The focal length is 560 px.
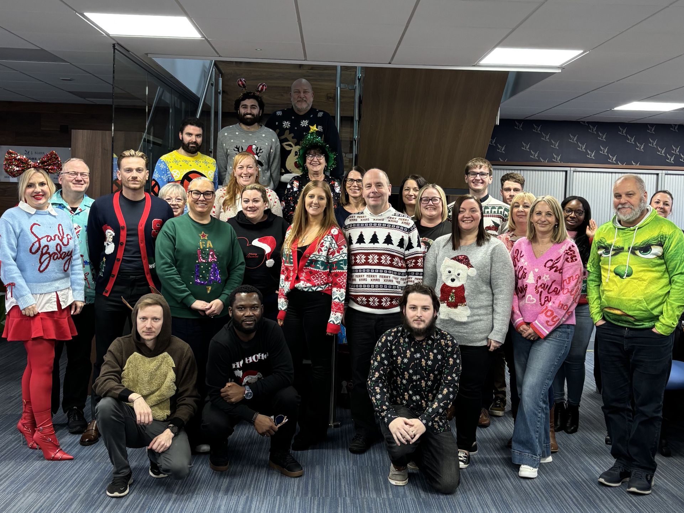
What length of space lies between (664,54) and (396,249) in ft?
10.4

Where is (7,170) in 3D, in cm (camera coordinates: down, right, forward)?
(-49, -192, 323)

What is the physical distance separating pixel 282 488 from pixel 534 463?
4.45 feet

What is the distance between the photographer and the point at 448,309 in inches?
121

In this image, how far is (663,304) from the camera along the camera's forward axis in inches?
109

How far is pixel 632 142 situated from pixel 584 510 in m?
7.12

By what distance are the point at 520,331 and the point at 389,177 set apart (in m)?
3.89

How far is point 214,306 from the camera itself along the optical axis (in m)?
3.21

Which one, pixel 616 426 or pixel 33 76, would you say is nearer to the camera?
pixel 616 426

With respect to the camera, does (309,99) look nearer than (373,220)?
No

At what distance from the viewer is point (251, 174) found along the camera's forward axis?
378cm

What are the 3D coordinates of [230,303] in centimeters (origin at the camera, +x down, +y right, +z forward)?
(25, -59, 298)

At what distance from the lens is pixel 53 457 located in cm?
314

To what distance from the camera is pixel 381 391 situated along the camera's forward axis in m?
2.94

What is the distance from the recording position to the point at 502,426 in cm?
380

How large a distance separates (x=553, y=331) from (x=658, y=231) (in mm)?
709

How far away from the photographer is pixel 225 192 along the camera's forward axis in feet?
12.8

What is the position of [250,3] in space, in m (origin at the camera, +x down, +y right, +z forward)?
(-1.60, -0.58, 3.56)

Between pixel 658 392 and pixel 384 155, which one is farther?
pixel 384 155

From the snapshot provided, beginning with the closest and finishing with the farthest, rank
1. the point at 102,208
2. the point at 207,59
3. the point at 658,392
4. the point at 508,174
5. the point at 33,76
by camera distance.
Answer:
the point at 658,392, the point at 102,208, the point at 508,174, the point at 207,59, the point at 33,76

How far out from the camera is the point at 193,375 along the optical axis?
3.02 m

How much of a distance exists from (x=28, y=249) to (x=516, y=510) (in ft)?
9.44

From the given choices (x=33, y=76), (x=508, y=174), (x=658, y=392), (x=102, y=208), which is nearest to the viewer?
(x=658, y=392)
